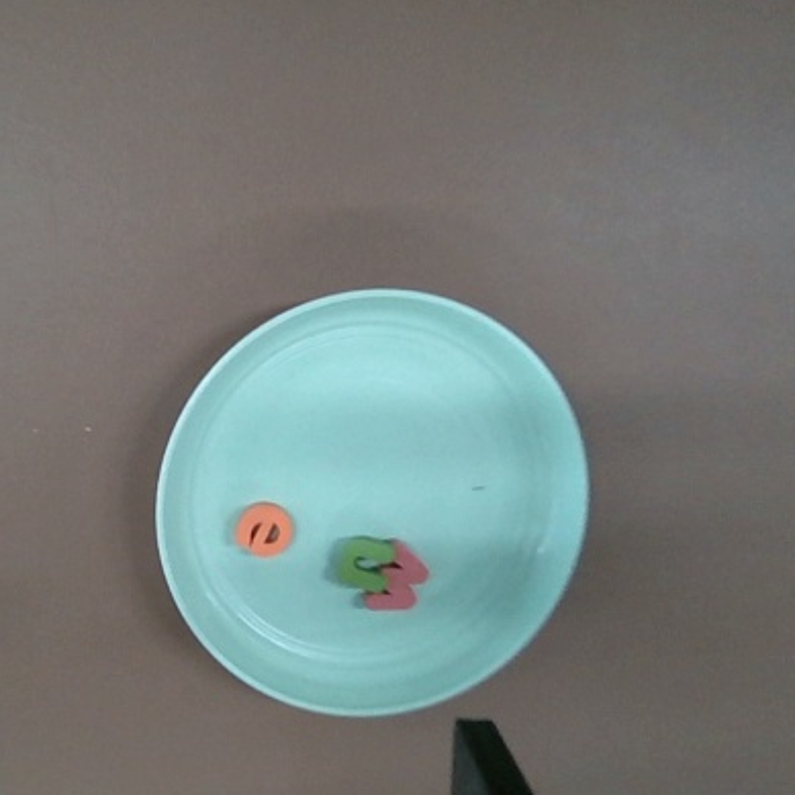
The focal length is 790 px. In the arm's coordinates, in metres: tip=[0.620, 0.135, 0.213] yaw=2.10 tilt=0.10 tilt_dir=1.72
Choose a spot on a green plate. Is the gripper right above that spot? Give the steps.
Green plate: at (401, 397)
Where the gripper would land: (213, 513)
Offset right in the image ≈ 0.088 m
Offset up in the image ≈ 0.052 m
Image right, in the arm's axes = (cos(yaw), sin(yaw)) = (cos(2.10), sin(2.10)) = (-0.505, 0.863)
Image up, in the arm's axes = (-sin(yaw), cos(yaw)) = (-0.863, -0.505)
Move = offset right × image right + offset up × image up = 0.088 × (-0.505, 0.863) + 0.052 × (-0.863, -0.505) = (-0.089, 0.050) m
New position = tip + move = (0.620, 0.135) + (-0.089, 0.050) = (0.531, 0.185) m
Length of the move = √((-0.089)² + 0.050²) = 0.102 m
Lined up (within 0.02 m)? 0.102 ≥ 0.02, so no
